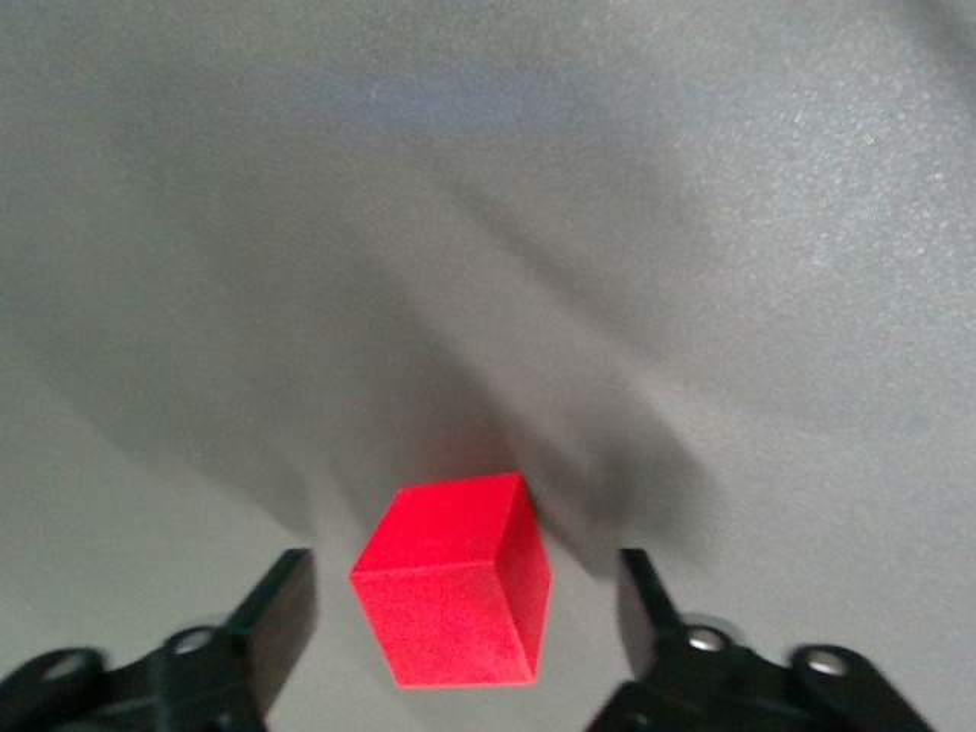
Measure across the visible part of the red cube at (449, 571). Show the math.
Actual size ~ 5.0 cm
Endpoints: (437, 482), (465, 687)
Size in the image = sqrt((465 - 437)**2 + (687 - 482)**2) = 207 px
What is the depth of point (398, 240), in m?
0.138
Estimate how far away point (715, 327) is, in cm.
13.1
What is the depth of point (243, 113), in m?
0.134
